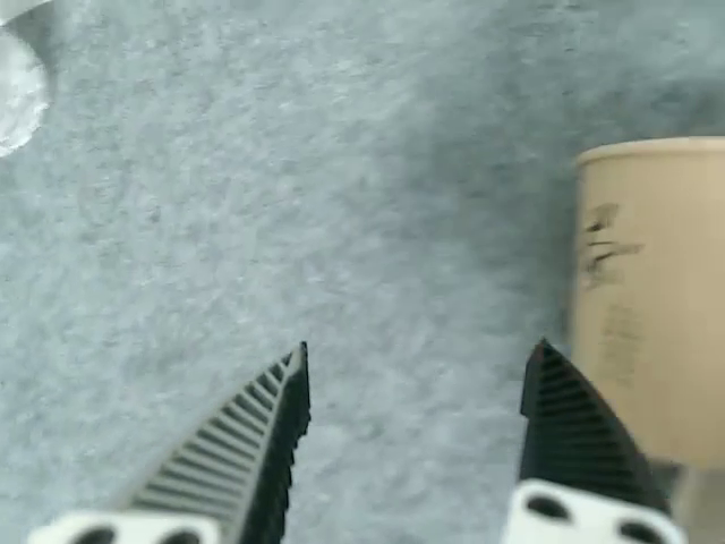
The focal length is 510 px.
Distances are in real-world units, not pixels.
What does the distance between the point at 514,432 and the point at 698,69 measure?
0.142 meters

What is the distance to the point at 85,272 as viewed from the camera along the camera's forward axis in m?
0.211

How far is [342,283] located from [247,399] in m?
0.092

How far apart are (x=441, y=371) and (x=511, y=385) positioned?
25mm

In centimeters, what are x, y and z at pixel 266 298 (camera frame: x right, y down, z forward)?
(-3.2, 1.2, 19.7)

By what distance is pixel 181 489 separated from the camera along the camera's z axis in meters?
0.083

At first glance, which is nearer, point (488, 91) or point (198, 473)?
point (198, 473)

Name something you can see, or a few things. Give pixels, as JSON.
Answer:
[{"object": "paper cup", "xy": [651, 295]}]

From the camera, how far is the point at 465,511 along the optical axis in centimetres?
18.6

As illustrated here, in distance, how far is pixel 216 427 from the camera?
0.096m

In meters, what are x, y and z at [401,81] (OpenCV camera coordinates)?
(0.019, -0.068, 0.189)

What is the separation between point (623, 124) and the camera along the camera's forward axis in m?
0.178

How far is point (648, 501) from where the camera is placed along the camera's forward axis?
7.5 cm

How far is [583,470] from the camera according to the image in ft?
0.267

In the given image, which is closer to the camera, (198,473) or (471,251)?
(198,473)

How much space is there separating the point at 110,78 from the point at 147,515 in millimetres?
184

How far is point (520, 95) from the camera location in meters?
0.182
